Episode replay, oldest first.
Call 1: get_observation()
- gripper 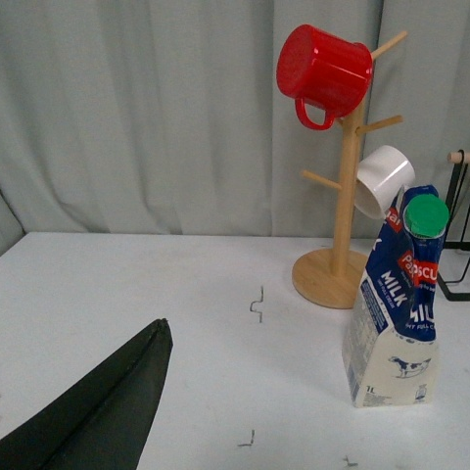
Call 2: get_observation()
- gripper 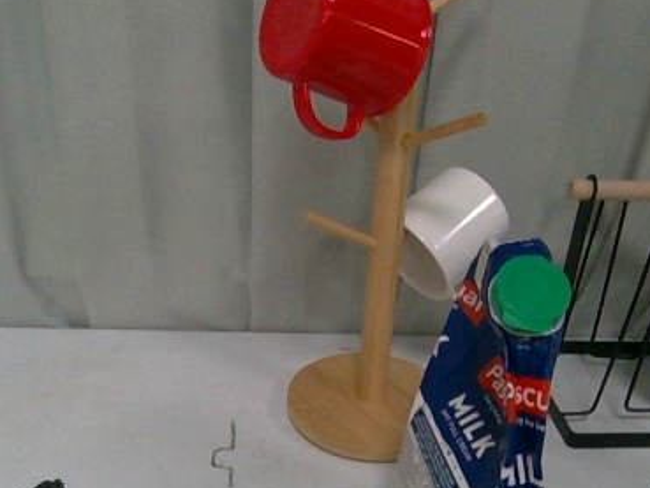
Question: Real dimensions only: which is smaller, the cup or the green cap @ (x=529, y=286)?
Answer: green cap

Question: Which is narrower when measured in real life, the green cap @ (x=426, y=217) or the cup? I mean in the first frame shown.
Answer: green cap

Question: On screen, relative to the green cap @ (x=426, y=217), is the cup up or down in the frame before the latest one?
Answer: up

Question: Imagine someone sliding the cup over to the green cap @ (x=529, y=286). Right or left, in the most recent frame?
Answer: right

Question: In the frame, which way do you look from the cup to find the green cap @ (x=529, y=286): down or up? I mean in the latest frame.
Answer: down

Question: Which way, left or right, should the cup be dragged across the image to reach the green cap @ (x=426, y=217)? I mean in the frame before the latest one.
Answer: right

